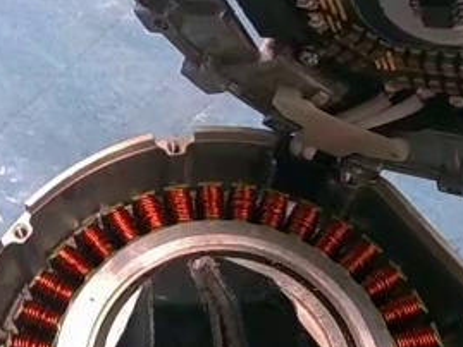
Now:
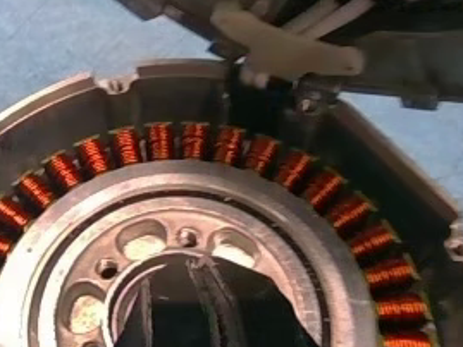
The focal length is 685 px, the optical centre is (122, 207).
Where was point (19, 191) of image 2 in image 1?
[81, 241]
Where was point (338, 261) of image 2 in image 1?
[371, 327]
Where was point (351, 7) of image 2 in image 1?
[404, 107]
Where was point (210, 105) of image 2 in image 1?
[258, 168]
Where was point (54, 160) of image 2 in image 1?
[114, 213]
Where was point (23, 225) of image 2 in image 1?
[84, 274]
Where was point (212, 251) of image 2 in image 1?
hidden
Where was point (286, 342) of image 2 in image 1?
on the gripper
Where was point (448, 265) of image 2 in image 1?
out of view
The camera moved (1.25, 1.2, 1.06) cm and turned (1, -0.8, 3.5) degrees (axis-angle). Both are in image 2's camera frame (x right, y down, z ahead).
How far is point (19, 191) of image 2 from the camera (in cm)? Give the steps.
In image 1: (81, 241)
Lens distortion: small
Corrected for the turn = (81, 241) rotated by (-1, 0.8, -3.5) degrees = (93, 255)
Shift in x = 93 − 19 = 74 px
Pixels from centre = 93 − 122 = -29 px
Depth = (focal length × move right − pixels from centre × move ahead) / shift = (685 × 1.25 − (-29) × 1.06) / 74 = (856.25 − (-30.74)) / 74 = 886.99 / 74 = 12.0 cm
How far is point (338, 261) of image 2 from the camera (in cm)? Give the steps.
In image 1: (371, 327)
Lens distortion: small
Corrected for the turn = (371, 327) rotated by (-1, 0.8, -3.5) degrees = (390, 324)
Shift in y = 324 − 261 = 63 px
Pixels from centre = 324 − 207 = 117 px
Depth = (focal length × move down − pixels from centre × move ahead) / shift = (685 × 1.2 − 117 × 1.06) / 63 = (822 − 124.02) / 63 = 697.98 / 63 = 11.1 cm
